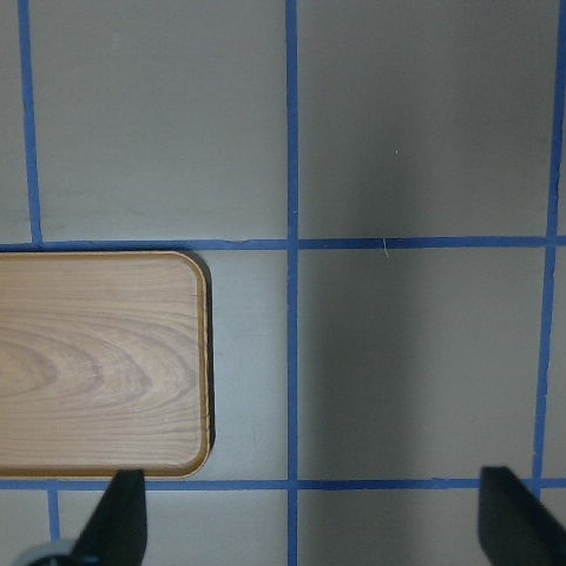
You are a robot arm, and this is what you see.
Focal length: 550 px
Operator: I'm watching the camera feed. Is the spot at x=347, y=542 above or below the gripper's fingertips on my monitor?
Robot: The spot at x=347, y=542 appears below the gripper's fingertips in the 2D image.
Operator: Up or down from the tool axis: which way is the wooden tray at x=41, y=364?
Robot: It's down in the gripper's frame.
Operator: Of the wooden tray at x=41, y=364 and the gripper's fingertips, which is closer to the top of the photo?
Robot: The wooden tray at x=41, y=364 is nearer the top of the photo than the gripper's fingertips.
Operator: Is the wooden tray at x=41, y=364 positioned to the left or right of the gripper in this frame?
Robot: Pretty sure it's left.
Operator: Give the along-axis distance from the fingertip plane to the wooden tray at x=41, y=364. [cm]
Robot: 37.0 centimetres in the pointing direction.
